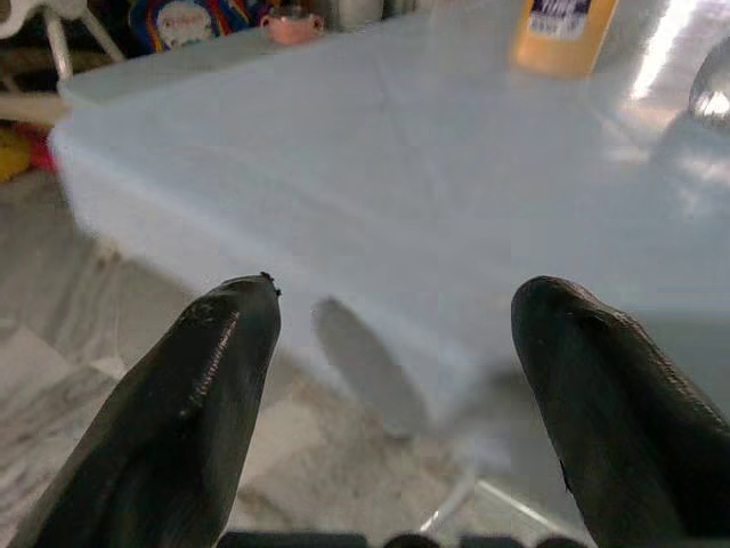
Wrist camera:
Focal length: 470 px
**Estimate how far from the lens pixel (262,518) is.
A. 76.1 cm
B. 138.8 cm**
A

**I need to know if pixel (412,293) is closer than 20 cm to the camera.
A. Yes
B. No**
A

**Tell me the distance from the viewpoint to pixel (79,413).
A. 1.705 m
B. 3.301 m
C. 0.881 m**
C

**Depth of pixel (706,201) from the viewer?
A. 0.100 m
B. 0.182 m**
B

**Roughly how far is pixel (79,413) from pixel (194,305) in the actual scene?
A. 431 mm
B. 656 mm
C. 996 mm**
C

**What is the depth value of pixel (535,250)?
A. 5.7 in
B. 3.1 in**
A

